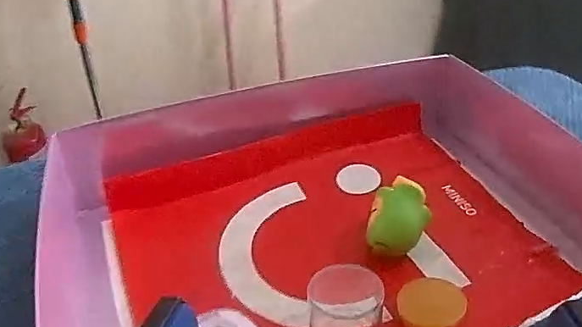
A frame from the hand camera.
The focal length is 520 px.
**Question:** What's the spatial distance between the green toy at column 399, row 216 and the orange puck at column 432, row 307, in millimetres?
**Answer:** 61 mm

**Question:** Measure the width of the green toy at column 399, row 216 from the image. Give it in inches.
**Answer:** 1.3 in

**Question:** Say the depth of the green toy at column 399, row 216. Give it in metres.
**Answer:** 0.303 m

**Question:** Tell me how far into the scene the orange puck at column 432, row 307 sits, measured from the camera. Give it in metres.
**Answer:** 0.264 m

